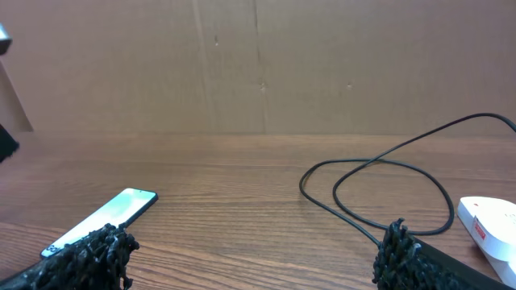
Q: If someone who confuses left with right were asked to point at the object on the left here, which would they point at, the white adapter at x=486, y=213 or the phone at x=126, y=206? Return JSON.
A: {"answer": "the white adapter"}
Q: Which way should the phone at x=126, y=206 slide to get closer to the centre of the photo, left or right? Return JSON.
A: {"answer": "right"}
